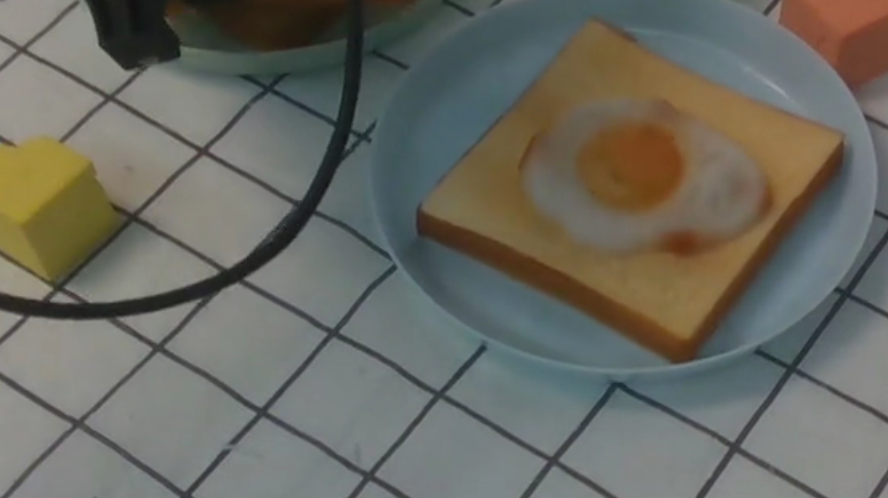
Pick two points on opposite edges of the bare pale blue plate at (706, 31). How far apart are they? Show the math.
Real span ≈ 19.0 cm
Edges: (369, 180), (875, 180)
Span in the image = 875 - 369 = 506 px
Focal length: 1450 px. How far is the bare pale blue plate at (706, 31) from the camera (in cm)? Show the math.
Depth = focal length · real span / span in the image = 1450 · 19.0 / 506 = 54.4 cm
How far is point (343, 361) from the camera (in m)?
0.523
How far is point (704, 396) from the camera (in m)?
0.513
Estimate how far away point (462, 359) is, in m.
0.522
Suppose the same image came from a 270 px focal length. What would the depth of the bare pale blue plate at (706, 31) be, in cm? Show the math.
Depth = focal length · real span / span in the image = 270 · 19.0 / 506 = 10.1 cm
